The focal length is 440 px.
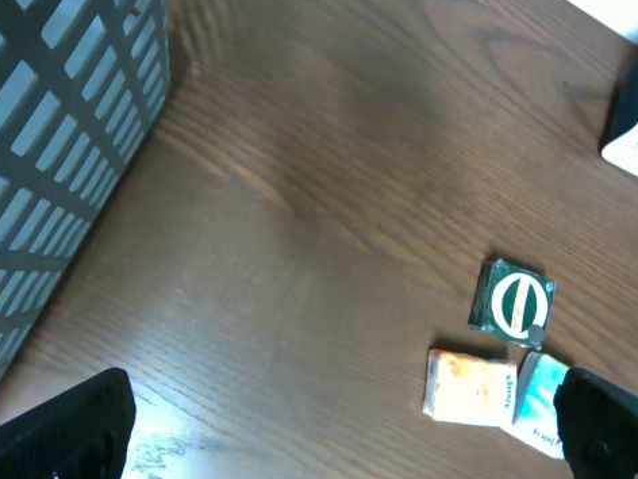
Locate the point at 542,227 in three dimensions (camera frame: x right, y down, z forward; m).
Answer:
(0.218, -0.011, 0.415)

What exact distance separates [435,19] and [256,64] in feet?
0.609

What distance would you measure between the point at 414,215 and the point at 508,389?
0.544ft

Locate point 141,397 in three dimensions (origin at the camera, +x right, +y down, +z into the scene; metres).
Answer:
(-0.132, 0.118, 0.333)

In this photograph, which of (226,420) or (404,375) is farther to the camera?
(404,375)

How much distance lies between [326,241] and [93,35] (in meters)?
0.226

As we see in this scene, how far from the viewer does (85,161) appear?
0.854 ft

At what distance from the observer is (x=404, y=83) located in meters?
0.409

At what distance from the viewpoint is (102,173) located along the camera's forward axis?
0.295 metres

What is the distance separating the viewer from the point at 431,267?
38.8cm

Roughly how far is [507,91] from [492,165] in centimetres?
8.2

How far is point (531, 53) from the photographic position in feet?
1.445

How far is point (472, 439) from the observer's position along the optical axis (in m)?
0.373

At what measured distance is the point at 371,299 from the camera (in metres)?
0.374

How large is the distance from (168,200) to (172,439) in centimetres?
18.2

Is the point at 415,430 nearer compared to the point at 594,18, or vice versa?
the point at 415,430

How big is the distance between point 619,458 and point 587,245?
0.416 meters

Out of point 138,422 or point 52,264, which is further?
point 138,422

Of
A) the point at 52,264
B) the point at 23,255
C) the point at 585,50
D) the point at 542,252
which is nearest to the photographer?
the point at 23,255

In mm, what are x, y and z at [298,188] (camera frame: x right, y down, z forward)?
(-17, -43, 377)

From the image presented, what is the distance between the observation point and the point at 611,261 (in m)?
0.424

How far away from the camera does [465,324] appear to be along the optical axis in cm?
38.7

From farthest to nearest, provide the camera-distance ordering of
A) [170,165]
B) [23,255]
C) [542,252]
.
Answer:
1. [542,252]
2. [170,165]
3. [23,255]
